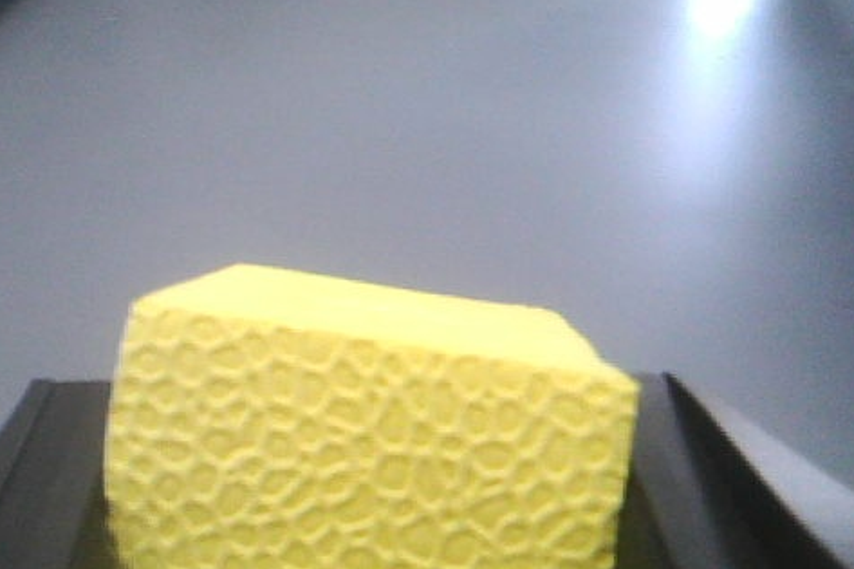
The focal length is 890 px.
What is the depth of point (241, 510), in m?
0.095
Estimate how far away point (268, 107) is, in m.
2.213
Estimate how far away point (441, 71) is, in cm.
233.3
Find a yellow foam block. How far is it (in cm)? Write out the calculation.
Pixel: (369, 461)
Endpoints: (103, 461), (629, 461)
Apparent size = 629 − 103 = 526 px
Actual size ≈ 5.6 cm
Depth = focal length × actual size / apparent size = 890 × 5.6 / 526 = 9.5 cm
